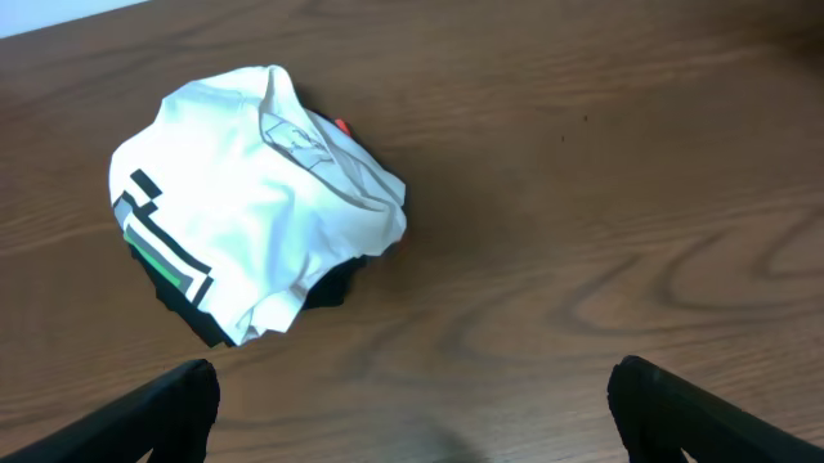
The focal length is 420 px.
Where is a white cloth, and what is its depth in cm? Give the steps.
Position in the image: (278, 203)
Edge pixels: (159, 111), (326, 270)
Apparent size = sqrt((326 - 159)^2 + (270 - 111)^2) = 231 px
Actual size ≈ 17.7 cm
Depth = focal length * actual size / apparent size = 420 * 17.7 / 231 = 32.2 cm
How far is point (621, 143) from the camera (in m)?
0.45
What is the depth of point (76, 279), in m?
0.45
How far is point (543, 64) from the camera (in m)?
0.49
